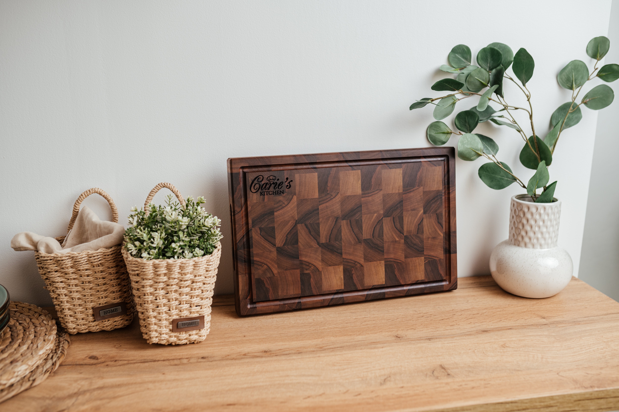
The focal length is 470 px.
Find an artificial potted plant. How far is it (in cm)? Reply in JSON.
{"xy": [173, 267], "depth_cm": 69.0}
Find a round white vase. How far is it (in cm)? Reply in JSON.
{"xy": [532, 251], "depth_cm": 85.7}
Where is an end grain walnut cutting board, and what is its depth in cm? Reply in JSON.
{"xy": [341, 227], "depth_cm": 84.7}
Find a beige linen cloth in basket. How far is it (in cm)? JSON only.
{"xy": [76, 237], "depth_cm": 79.6}
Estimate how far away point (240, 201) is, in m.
0.797
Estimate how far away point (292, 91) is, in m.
0.846
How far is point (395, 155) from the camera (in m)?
0.858
